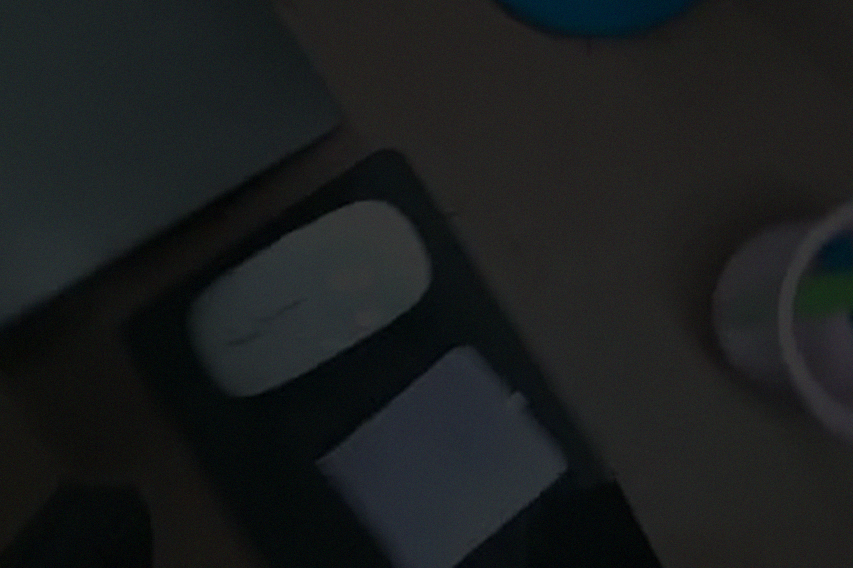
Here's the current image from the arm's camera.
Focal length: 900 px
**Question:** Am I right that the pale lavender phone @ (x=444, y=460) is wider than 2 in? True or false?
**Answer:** true

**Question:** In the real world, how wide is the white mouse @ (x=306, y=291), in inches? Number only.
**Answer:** 2.2

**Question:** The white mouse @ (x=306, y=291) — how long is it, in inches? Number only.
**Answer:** 4.4

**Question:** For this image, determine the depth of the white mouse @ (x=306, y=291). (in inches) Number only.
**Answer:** 15.5

